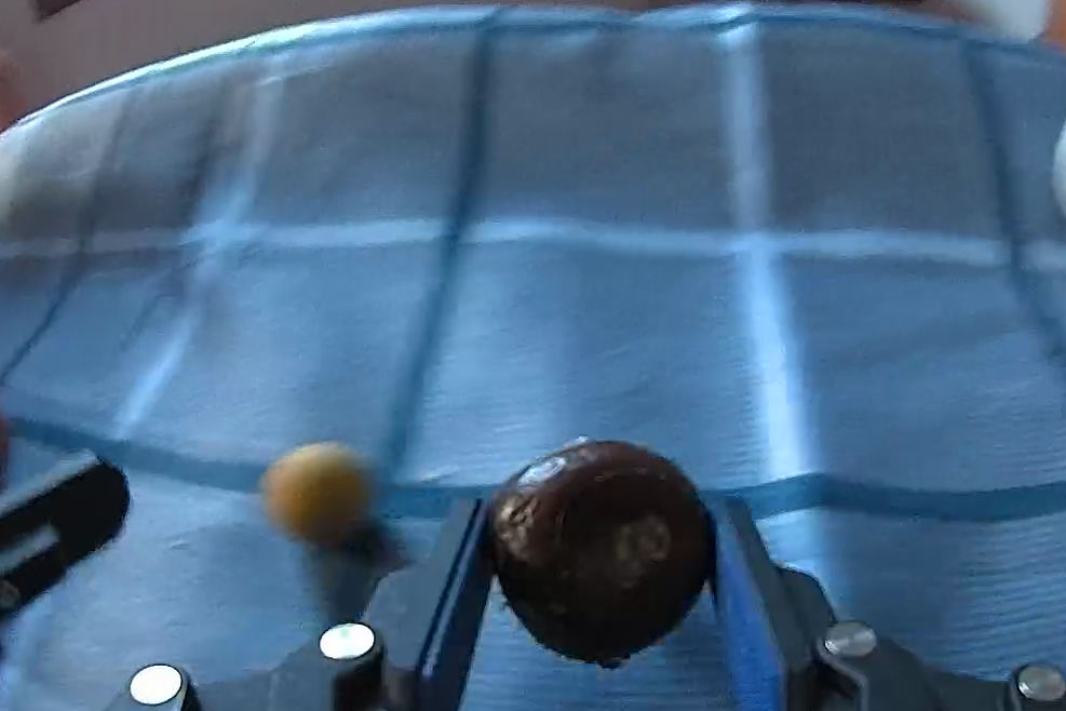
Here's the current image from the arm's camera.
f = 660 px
Prompt: Let me know the depth of the small yellow fruit at pixel <316, 488>. Tell me briefly.
Response: From the lens, the small yellow fruit at pixel <316, 488> is about 144 mm away.

Prompt: How wide should I open the fingers to get around the dark chestnut? Tell me briefly.
Response: The dark chestnut is roughly 37 mm across.

Prompt: depth of the dark chestnut
Tell me briefly.
Response: The dark chestnut lies at roughly 106 mm from the camera.

